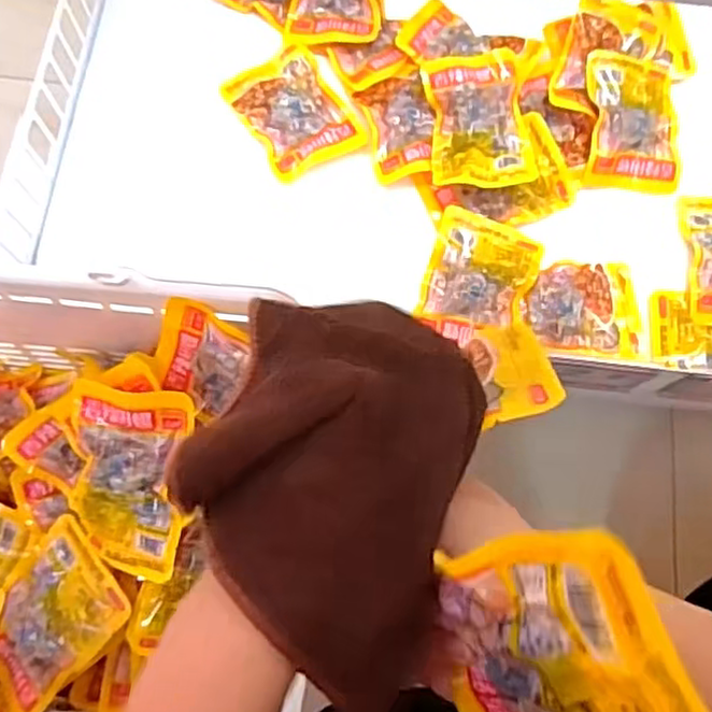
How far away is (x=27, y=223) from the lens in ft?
1.756

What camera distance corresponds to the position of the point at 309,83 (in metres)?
0.585

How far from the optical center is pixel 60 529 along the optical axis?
0.495m

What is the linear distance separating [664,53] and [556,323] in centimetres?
27.0

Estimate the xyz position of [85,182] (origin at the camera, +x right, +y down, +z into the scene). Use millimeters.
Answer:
(-219, -141, 570)

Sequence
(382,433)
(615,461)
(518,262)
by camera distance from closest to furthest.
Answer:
1. (382,433)
2. (518,262)
3. (615,461)

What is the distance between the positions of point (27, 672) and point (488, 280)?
416 millimetres

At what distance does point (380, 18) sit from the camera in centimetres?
59.7

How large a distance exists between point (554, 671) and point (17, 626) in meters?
0.410

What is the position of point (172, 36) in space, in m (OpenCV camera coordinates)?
(-0.159, -0.278, 0.603)

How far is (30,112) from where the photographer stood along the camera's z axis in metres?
0.518

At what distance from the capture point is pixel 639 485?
2.121 ft

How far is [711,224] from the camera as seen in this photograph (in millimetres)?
576

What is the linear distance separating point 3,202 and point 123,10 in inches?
8.88

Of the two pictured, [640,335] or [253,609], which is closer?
[253,609]

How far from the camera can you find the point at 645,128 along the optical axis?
0.580m

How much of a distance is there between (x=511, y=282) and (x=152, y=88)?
0.342 m

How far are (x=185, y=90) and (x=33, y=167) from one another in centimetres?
14.3

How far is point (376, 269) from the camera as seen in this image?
0.570 metres

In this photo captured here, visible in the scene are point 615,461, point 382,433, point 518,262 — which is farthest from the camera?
point 615,461

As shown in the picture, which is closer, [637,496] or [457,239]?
[457,239]

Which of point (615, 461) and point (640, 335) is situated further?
point (615, 461)

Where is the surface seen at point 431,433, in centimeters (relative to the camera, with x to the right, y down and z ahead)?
(2.4, 2.4, 23.0)
